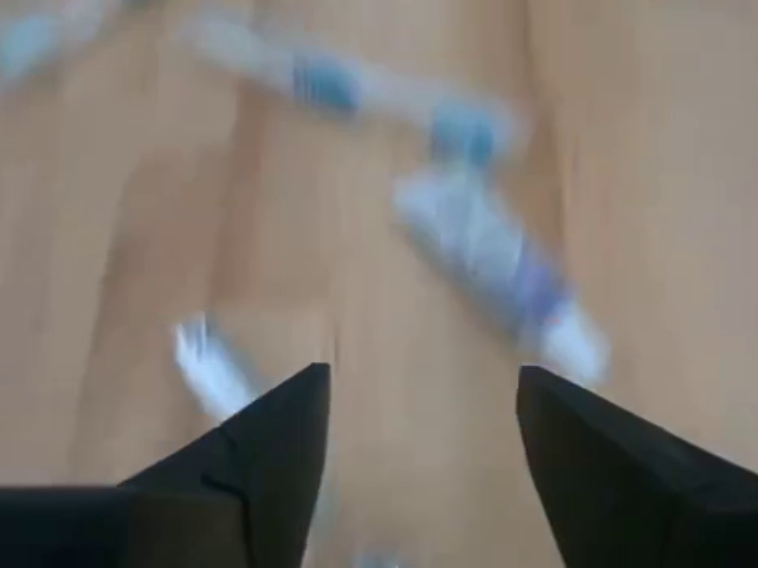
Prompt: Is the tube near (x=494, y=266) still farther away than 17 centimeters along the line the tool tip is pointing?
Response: nope

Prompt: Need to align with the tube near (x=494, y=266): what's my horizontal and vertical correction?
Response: 2.8 centimeters right and 0.0 centimeters up

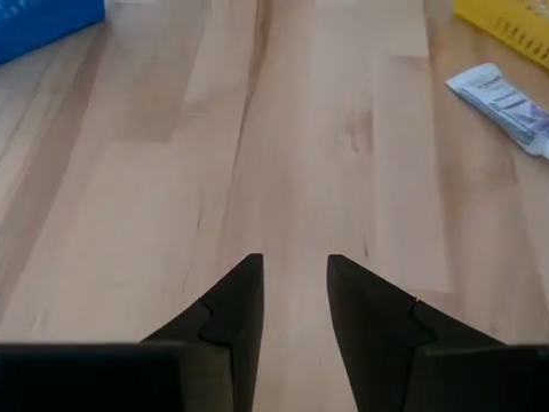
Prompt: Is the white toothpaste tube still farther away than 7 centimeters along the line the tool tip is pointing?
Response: yep

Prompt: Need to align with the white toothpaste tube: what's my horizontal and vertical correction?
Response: 16.0 centimeters right and 3.1 centimeters up

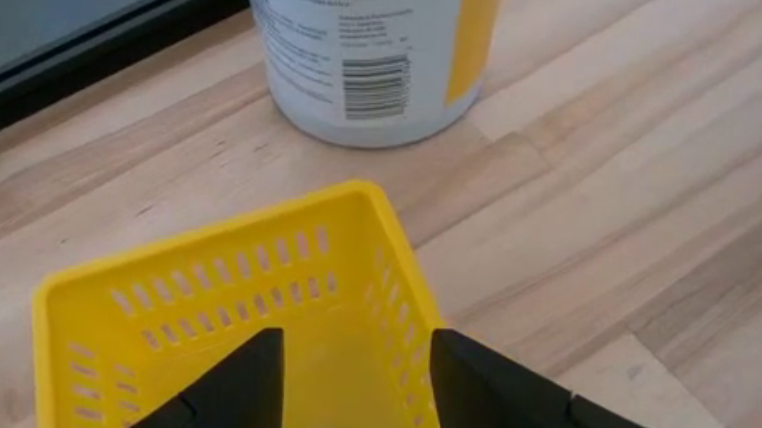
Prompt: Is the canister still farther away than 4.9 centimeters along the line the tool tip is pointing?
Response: yep

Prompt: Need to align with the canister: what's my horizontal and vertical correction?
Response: 1.2 centimeters right and 6.4 centimeters up

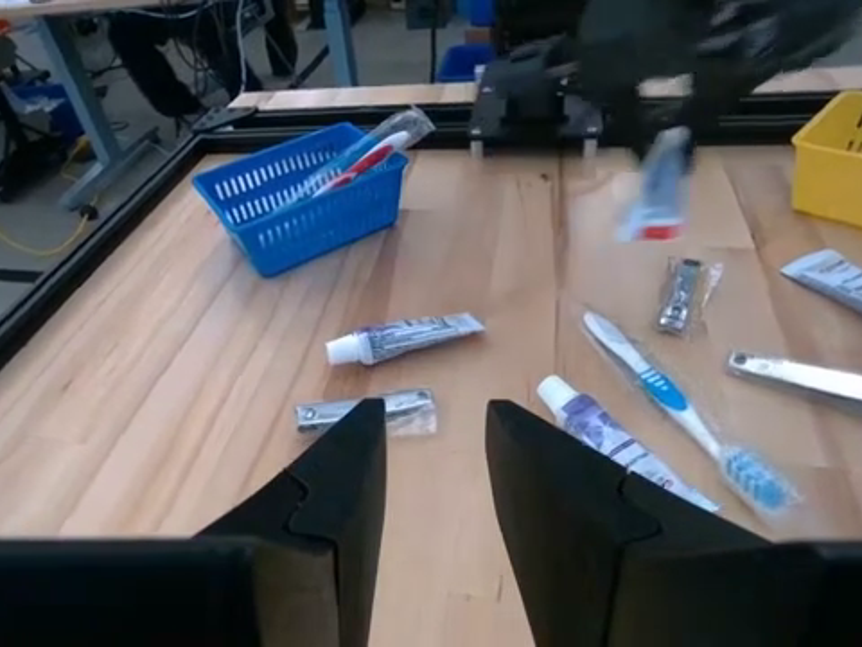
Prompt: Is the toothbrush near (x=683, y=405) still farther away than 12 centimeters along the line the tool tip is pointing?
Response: yep

